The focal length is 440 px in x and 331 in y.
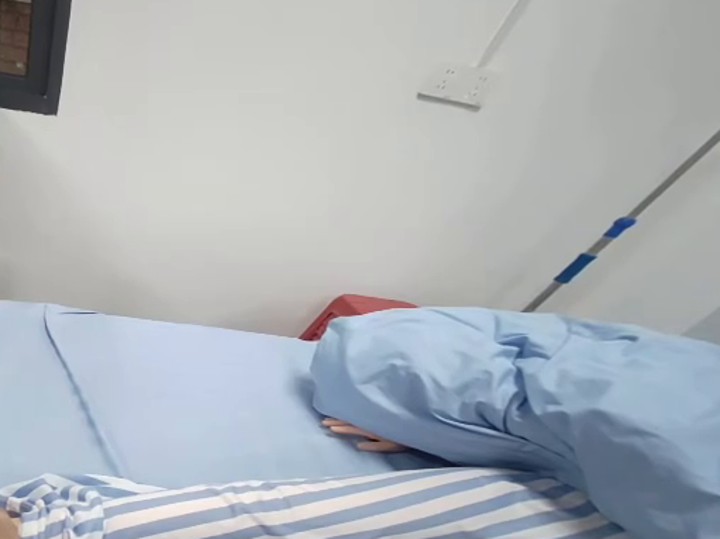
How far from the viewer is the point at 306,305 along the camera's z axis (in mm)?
1410

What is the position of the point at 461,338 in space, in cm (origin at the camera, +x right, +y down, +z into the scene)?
(13.3, 13.2, 75.6)

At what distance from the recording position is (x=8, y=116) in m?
1.062

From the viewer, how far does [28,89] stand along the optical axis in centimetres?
106.1

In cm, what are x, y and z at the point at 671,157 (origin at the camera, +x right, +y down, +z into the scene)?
(68.5, -32.9, 174.3)

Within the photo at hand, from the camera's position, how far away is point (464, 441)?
27.42 inches

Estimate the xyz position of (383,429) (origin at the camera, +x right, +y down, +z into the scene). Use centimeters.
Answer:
(4.9, 32.7, 74.7)

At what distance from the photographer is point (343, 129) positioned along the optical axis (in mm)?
1362

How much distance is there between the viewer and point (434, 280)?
5.482 feet

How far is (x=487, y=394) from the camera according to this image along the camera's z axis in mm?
667

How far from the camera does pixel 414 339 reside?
0.747m

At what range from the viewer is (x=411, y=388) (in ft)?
2.296
